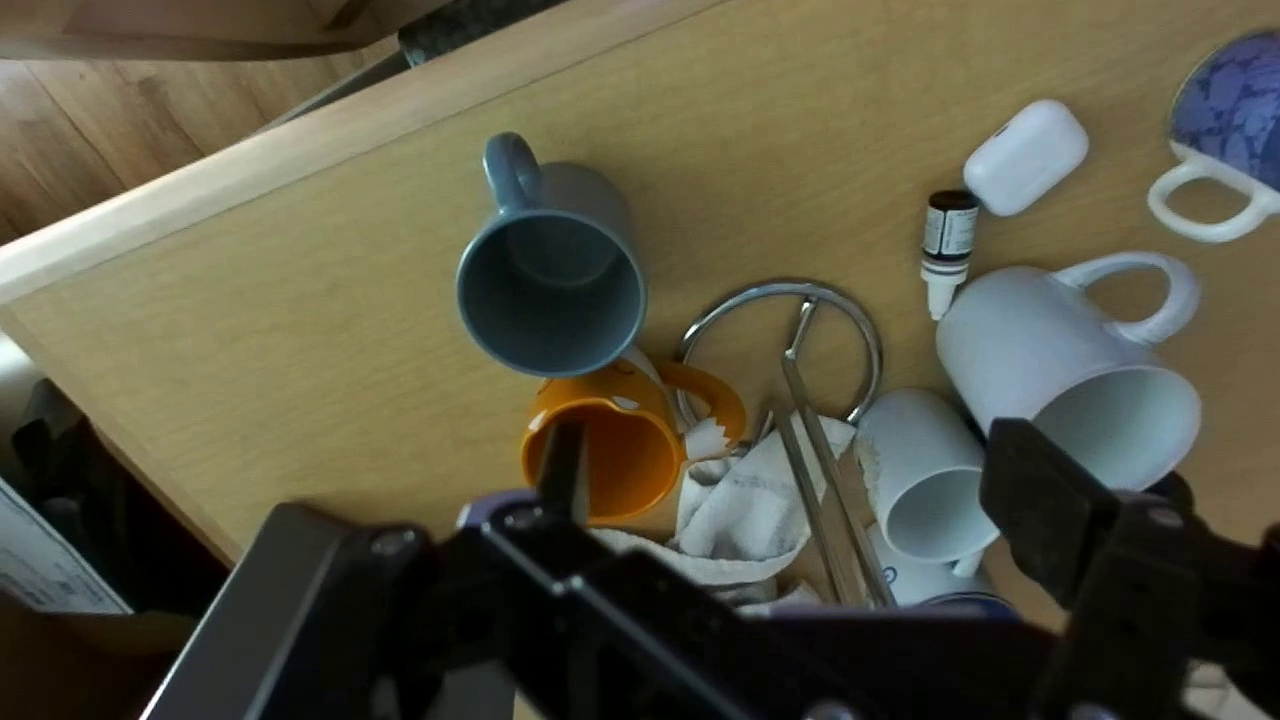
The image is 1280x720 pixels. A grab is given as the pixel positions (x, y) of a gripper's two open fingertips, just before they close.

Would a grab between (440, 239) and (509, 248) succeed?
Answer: Yes

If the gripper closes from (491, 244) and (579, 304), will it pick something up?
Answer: No

